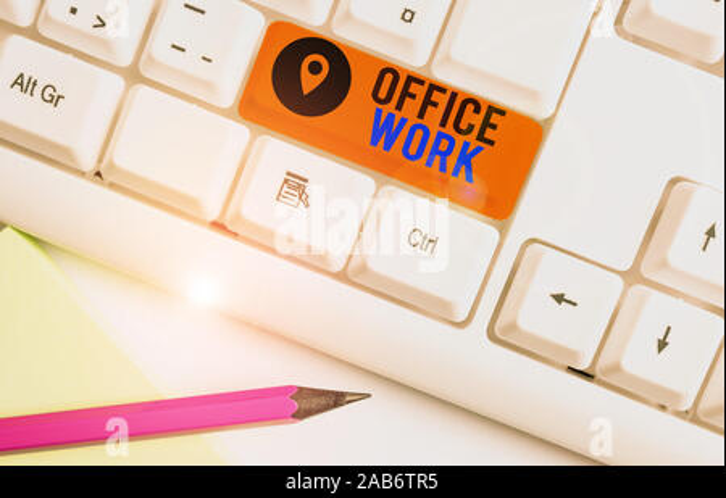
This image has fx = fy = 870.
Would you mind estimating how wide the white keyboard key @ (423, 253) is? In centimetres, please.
Around 2.2 centimeters across.
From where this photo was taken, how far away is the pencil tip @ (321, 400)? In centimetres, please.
Close to 15.9 centimeters.
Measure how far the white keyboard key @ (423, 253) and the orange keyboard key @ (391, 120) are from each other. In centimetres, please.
roughly 2.4 centimeters
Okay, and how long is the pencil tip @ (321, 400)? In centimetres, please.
Maybe 1.3 centimeters.
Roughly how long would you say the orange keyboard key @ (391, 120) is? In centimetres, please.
close to 5.0 centimeters
